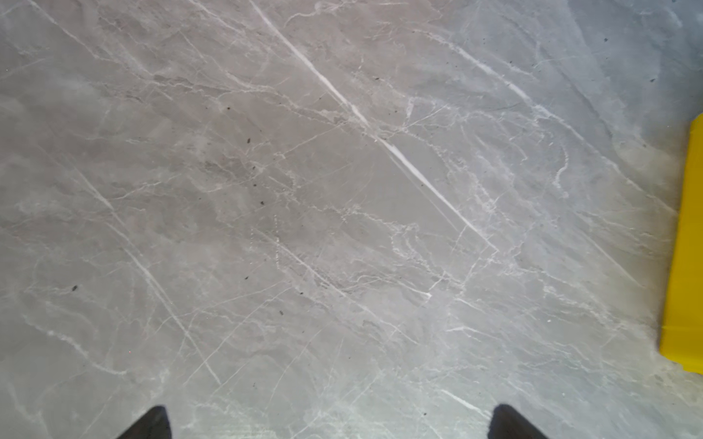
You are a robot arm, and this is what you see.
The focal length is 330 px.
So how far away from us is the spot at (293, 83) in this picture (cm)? The spot at (293, 83) sits about 29.4 cm away.
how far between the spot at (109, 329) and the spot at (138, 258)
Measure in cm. ~5.1 cm
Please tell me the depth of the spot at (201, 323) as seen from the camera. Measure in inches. Its depth is about 9.3 in.
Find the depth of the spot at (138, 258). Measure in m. Estimated at 0.240 m.
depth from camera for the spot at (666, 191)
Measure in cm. 31.8 cm, roughly.
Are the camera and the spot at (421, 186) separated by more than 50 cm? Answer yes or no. No.
